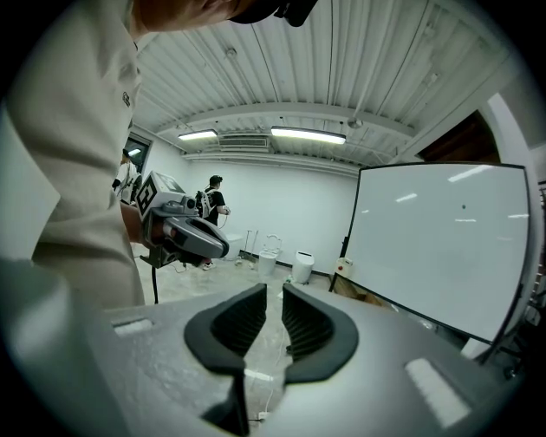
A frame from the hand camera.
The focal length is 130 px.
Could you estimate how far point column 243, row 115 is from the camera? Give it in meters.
about 1.820 m
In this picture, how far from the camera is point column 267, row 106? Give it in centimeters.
about 166.5 cm
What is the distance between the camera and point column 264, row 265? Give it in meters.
about 2.532 m
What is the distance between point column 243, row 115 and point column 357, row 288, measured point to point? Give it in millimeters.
about 3645 mm
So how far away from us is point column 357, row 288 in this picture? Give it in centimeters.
about 200.2 cm
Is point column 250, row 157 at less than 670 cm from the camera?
yes
